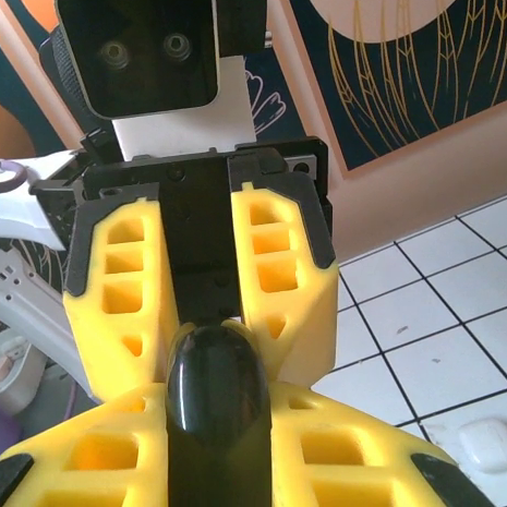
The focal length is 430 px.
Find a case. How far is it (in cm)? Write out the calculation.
Location: (216, 393)
Endpoints: (167, 415), (270, 415)
Size in pixels = 270 - 167 = 103 px
Real size ≈ 1.8 cm
Distance from the camera = focal length · real size / size in pixels = 430 · 1.8 / 103 = 7.5 cm
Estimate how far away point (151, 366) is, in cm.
9.5
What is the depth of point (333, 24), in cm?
61.4
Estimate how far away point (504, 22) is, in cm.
62.2
